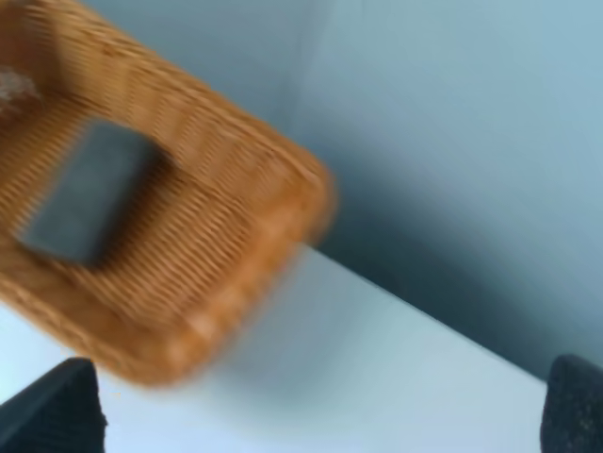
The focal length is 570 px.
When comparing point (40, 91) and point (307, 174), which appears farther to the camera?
point (40, 91)

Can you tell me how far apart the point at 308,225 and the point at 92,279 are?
0.629ft

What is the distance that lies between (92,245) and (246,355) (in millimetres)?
156

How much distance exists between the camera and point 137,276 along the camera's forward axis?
480 millimetres

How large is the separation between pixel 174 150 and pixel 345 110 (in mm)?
167

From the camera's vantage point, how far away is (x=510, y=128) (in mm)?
465

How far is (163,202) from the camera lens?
1.650ft

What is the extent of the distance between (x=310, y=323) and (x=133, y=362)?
0.152 metres

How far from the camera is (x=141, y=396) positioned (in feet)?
1.433

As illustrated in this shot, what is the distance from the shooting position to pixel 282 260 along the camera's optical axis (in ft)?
1.367

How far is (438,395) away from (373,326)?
0.078 m

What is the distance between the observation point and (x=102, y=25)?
1.550 ft

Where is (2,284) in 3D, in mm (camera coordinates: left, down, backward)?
(222, 42, -427)

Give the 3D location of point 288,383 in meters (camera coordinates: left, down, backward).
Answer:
(0.012, 0.125, -0.460)

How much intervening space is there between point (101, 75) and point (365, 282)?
0.965 ft

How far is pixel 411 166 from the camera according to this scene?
547mm

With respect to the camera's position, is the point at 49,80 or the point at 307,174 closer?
the point at 307,174

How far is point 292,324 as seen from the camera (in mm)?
474

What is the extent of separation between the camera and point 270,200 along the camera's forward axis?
46.9 centimetres

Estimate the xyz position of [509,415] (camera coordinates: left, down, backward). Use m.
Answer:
(-0.173, 0.158, -0.488)
